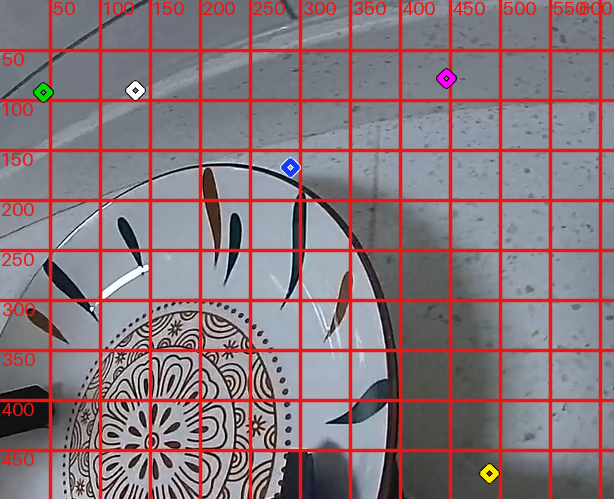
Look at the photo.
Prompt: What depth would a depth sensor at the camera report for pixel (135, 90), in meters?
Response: It's roughly 0.22 metres from the lens.

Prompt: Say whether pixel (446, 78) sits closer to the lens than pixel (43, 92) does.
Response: yes

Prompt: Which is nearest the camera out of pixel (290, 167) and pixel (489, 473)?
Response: Looks like pixel (489, 473).

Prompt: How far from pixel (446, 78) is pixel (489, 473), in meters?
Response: 0.14 metres

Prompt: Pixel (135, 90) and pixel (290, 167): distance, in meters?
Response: About 0.09 metres, straight-line.

